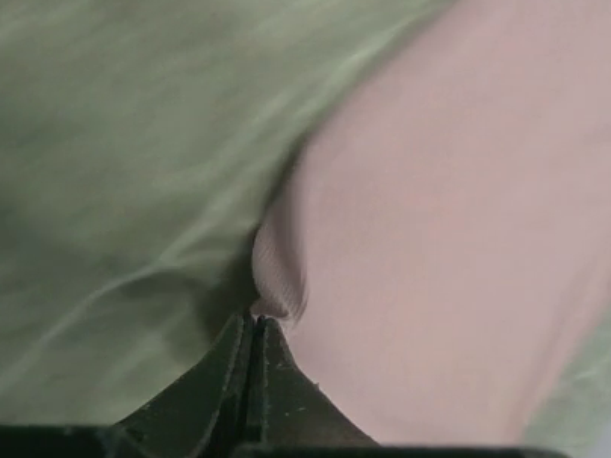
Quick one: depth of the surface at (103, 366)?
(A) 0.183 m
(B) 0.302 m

A

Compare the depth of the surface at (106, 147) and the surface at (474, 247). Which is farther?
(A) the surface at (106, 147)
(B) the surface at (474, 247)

B

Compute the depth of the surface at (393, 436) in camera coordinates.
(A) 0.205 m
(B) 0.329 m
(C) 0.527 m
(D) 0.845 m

B

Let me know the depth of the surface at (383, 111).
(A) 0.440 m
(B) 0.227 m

B

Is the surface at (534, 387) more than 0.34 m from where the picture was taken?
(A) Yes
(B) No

A

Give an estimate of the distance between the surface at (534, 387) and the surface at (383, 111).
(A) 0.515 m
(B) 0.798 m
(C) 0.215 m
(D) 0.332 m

D

